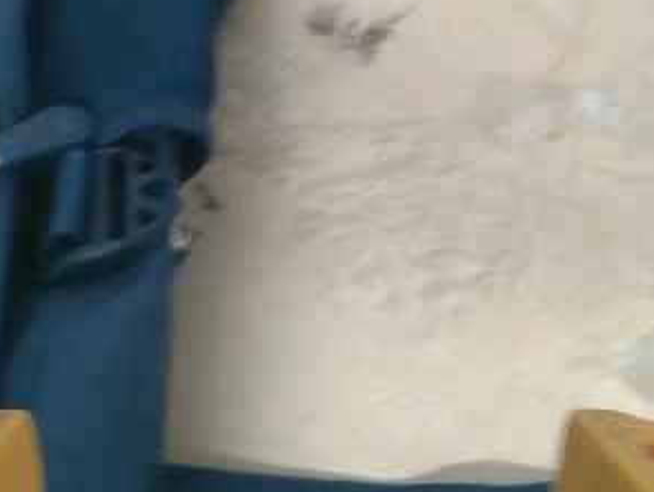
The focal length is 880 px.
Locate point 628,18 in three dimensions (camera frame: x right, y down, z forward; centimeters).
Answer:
(9.7, -7.3, 27.8)

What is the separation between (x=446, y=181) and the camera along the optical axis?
0.271m

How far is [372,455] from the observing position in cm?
25.1

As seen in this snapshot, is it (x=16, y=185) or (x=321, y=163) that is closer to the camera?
(x=16, y=185)

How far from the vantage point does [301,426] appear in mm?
256

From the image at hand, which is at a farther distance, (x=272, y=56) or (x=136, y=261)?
(x=272, y=56)

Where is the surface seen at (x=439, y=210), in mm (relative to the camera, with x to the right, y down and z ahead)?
(34, -11, 268)

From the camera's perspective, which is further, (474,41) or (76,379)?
(474,41)

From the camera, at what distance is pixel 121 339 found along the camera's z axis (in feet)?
0.741

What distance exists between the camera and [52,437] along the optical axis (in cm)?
21.8

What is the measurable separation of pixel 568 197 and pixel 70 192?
144 mm

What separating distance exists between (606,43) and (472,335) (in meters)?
0.103

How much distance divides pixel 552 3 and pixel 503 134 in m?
0.050

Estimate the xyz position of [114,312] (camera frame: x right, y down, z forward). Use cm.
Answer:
(-5.5, 1.7, 22.7)

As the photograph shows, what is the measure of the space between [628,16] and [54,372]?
0.668 feet

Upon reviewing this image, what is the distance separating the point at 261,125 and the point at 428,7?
2.72 inches

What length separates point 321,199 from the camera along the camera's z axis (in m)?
0.275

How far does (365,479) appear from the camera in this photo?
9.82 inches

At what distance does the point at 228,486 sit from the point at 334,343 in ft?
0.162

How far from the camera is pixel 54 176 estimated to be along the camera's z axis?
22.6 cm

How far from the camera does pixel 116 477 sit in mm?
222
